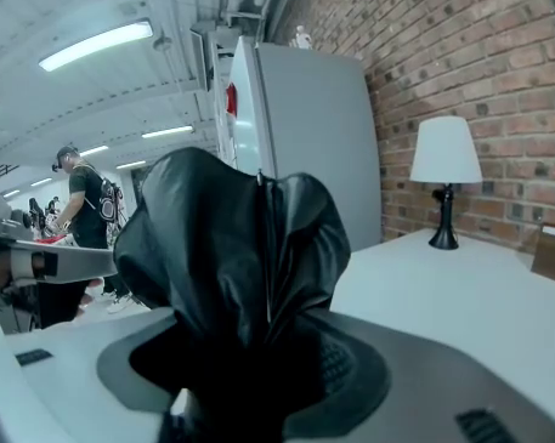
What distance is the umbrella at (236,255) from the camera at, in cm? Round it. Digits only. 9
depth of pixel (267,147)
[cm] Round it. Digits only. 58
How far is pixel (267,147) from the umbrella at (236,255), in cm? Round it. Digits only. 55
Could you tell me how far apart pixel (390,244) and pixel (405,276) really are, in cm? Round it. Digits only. 19
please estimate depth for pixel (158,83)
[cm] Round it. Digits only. 213
